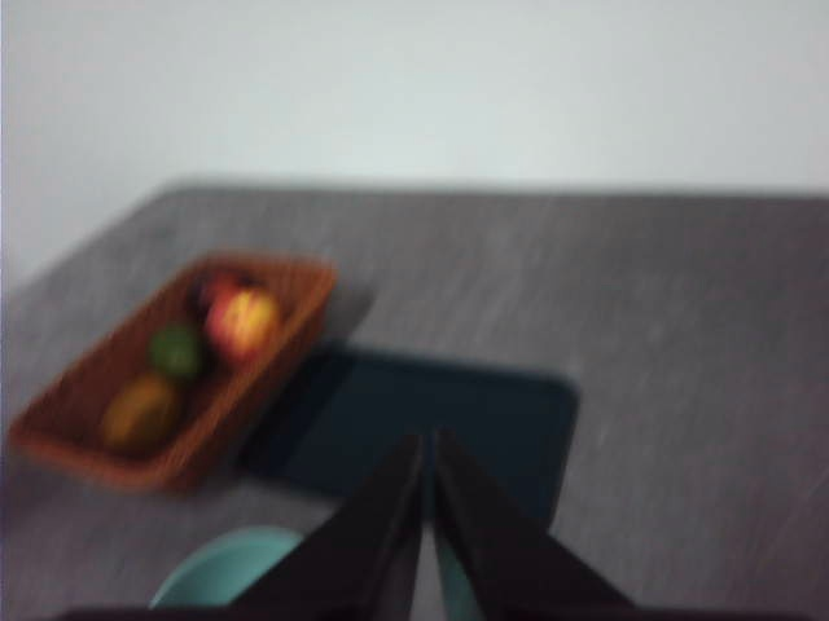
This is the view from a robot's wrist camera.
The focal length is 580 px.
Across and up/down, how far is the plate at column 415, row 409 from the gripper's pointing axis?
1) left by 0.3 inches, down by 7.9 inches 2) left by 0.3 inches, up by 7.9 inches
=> 1)
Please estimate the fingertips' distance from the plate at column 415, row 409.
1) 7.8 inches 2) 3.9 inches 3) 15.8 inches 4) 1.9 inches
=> 3)
